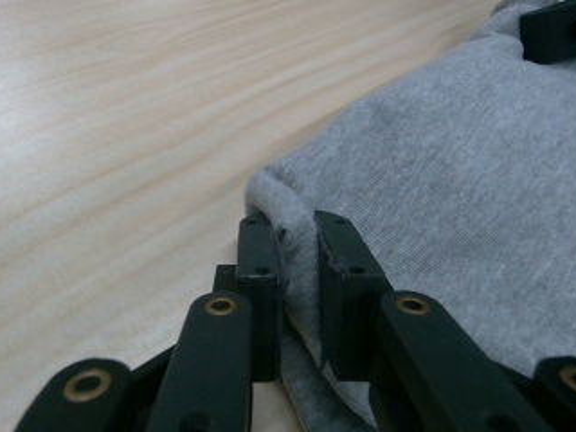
[INFO] the surface at (17, 26)-the surface at (38, 240) closer to camera: The surface at (38, 240)
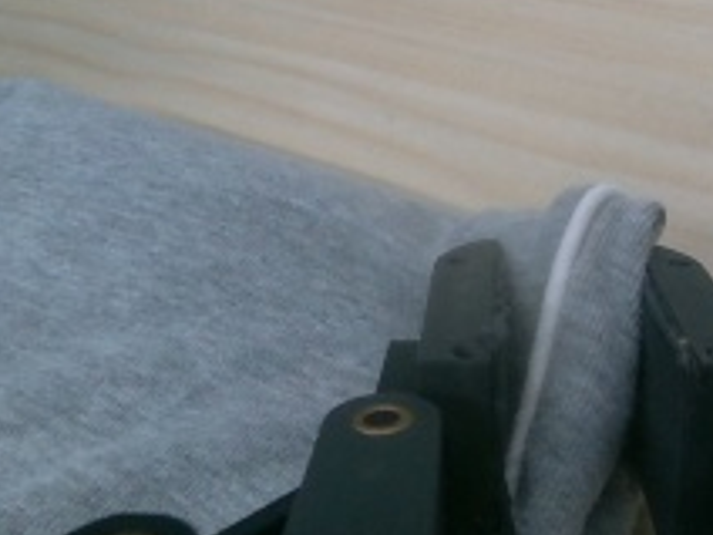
[INFO] the surface at (327, 247)-the surface at (704, 506) closer to camera: The surface at (704, 506)
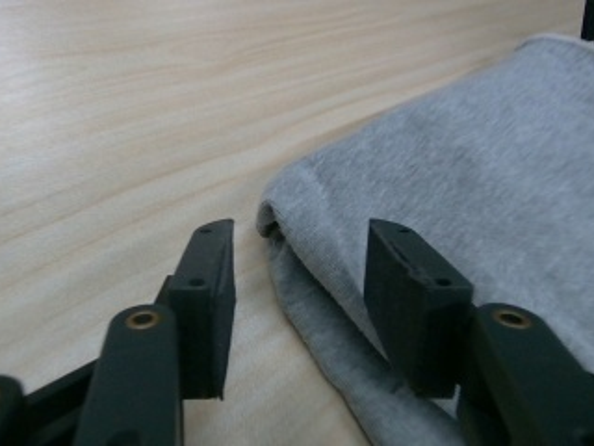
[INFO] the surface at (212, 374)-the surface at (353, 341) closer to camera: The surface at (212, 374)
